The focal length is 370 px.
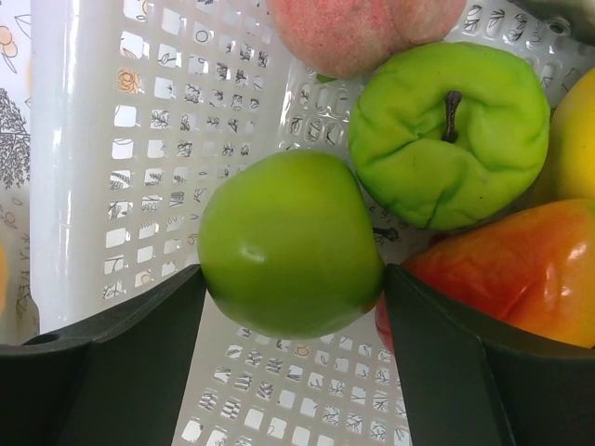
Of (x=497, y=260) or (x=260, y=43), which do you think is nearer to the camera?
(x=497, y=260)

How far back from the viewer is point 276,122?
0.610ft

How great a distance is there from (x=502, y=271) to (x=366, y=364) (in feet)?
0.320

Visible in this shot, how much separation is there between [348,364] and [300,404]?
0.034 m

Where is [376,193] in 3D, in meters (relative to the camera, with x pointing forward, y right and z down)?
(0.133, 0.029, -0.012)

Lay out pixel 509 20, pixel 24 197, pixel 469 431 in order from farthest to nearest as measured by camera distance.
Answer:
1. pixel 24 197
2. pixel 509 20
3. pixel 469 431

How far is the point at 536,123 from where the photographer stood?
4.35 inches

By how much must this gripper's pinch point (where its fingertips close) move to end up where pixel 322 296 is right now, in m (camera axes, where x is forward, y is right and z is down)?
(-0.028, 0.009, 0.004)

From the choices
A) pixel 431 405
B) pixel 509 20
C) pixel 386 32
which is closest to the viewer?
pixel 431 405

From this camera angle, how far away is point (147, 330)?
0.091 meters

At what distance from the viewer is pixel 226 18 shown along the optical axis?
136 mm

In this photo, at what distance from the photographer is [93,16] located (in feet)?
0.308

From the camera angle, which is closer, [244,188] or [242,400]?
[244,188]

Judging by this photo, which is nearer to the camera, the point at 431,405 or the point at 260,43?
the point at 431,405

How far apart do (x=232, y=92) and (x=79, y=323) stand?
10.8 cm

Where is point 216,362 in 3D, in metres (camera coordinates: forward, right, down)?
(0.173, -0.039, 0.064)

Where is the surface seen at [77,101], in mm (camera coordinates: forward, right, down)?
(99, -61, -35)

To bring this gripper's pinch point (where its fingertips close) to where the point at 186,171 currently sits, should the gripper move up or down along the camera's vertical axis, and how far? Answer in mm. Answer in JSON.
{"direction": "up", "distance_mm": 41}

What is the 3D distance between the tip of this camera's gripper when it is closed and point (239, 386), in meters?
0.062

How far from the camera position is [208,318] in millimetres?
184

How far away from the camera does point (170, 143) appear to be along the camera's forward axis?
13.3cm

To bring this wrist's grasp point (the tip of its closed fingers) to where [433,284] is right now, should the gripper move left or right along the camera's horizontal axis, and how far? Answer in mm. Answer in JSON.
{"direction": "right", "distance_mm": 50}

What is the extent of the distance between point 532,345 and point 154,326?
87mm

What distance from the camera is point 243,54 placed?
15.2 cm

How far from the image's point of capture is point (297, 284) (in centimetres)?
11.9

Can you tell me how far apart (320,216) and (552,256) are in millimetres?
70

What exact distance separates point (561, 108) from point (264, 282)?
0.397 feet
